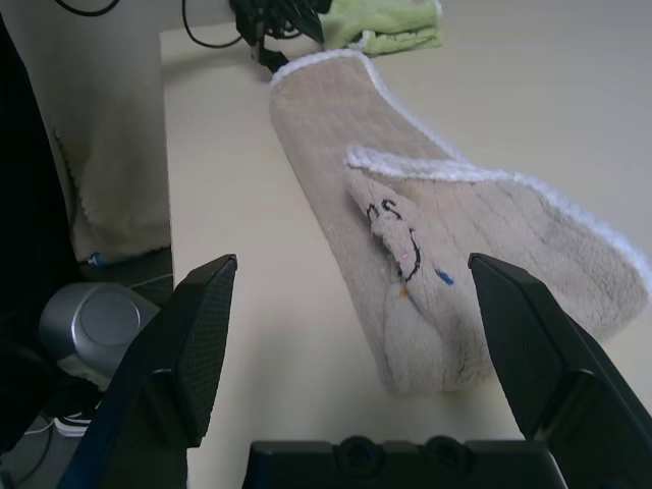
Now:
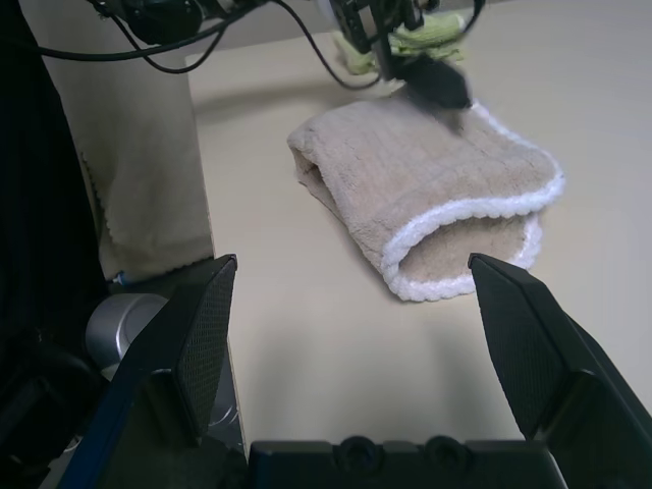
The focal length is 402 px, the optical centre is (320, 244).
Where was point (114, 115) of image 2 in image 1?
[89, 90]
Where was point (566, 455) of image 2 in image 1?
on the gripper
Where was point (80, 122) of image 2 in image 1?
[52, 96]
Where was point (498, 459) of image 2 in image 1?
on the gripper
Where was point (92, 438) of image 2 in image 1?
on the gripper
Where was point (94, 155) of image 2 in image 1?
[67, 131]
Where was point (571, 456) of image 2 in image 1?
on the gripper
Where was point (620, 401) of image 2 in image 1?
on the gripper
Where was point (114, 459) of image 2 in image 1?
on the gripper
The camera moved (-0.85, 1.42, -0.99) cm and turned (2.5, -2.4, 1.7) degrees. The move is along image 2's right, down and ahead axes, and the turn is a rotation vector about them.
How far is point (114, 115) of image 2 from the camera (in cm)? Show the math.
Same point in image 1: (89, 90)
Lens distortion: small
Corrected for the turn = (89, 90) rotated by (-2.5, 2.4, -1.7) degrees = (110, 119)
Disparity in x = 110 - 114 = -4 px, too small to triangulate
Depth ≈ 113.1 cm
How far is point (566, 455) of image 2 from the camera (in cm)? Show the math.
Same point in image 1: it moves with the camera, so can't triangulate
Depth ≈ 8.1 cm
